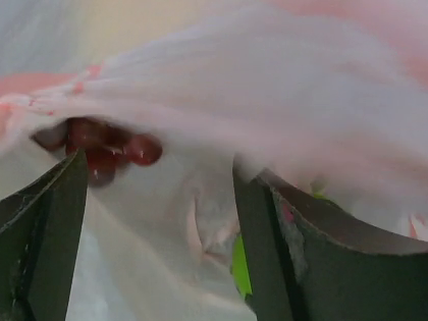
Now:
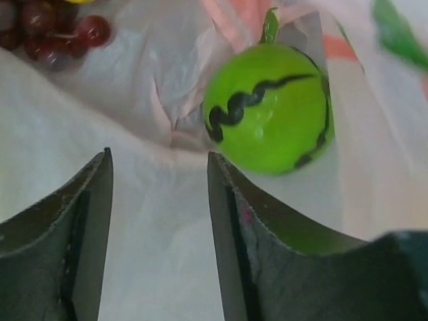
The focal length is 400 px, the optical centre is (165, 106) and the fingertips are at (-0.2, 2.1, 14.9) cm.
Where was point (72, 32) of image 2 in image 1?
[122, 147]
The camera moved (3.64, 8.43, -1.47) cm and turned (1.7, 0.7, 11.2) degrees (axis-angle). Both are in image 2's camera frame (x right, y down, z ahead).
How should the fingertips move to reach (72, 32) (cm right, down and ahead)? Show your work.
Same point in image 1: (122, 147)
Lens distortion: small
Corrected for the turn = (122, 147) rotated by (-1.7, -0.7, -11.2) degrees = (127, 167)
Disparity in y = 167 - 32 = 135 px
Pixels from centre = 167 - 106 = 61 px
Depth = (focal length * move down - pixels from centre * move ahead) / disparity = (400 * 8.43 - 61 * (-1.47)) / 135 = (3372 - (-89.67)) / 135 = 3461.67 / 135 = 25.6 cm
Right of the camera = (x - centre x) * depth / focal length = (72 - 165) * 25.6 / 400 = -6.0 cm
Down from the camera = (y - centre y) * depth / focal length = (32 - 106) * 25.6 / 400 = -4.7 cm
Offset = (right, down, depth) - fingertips = (-6.0, -4.7, 25.6) - (-0.2, 2.1, 14.9) = (-5.8, -6.8, 10.7) cm
Between the fingers? no
